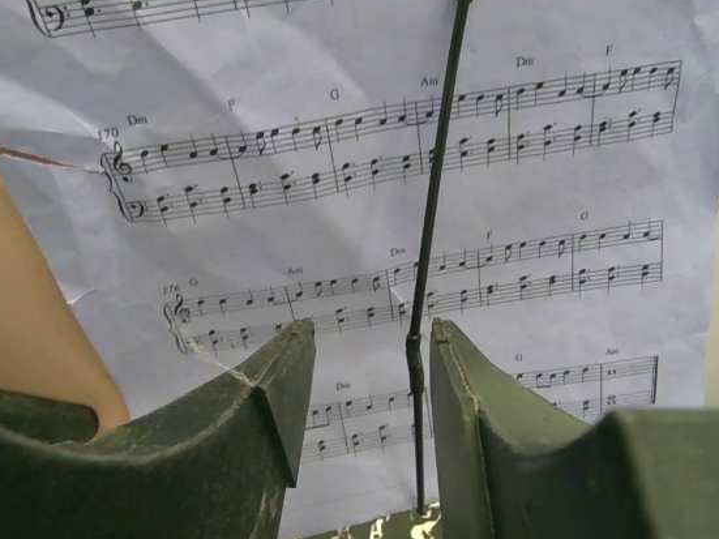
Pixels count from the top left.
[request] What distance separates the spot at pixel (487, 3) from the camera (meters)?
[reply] 0.149
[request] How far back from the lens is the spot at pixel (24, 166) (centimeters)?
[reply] 16.3
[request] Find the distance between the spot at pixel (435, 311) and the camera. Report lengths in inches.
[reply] 7.9
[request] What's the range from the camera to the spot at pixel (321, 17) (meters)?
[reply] 0.148
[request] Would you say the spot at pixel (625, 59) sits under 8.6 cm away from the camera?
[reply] No
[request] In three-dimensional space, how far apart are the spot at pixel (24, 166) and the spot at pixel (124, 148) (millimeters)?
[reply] 28
